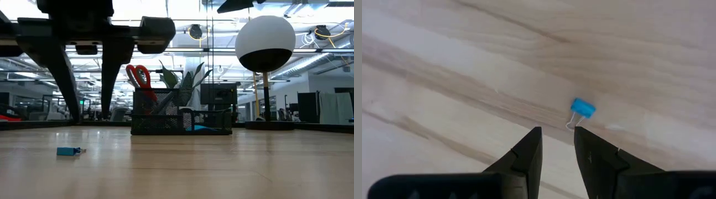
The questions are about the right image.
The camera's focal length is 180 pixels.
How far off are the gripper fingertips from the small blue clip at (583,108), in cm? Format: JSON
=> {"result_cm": 2.5}
